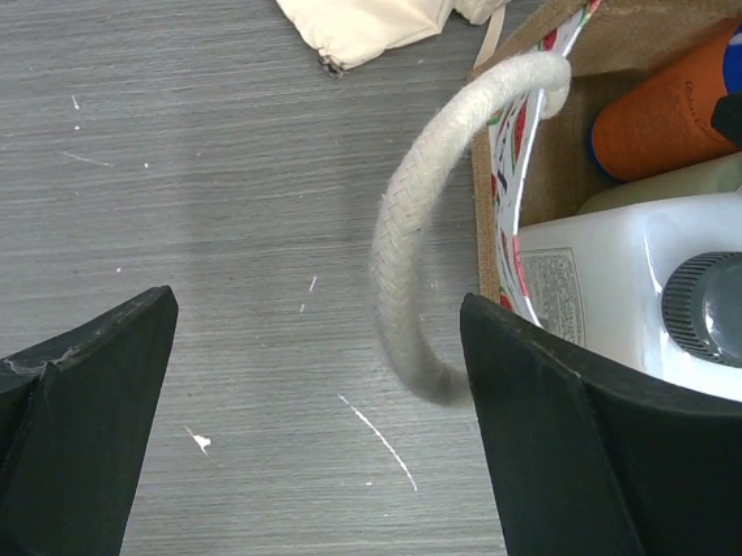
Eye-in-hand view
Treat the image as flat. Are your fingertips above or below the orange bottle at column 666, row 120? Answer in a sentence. The fingertips appear below the orange bottle at column 666, row 120 in the image.
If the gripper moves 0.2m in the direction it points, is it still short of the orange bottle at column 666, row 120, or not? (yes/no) no
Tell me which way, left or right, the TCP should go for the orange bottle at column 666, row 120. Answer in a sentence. Pretty sure it's right.
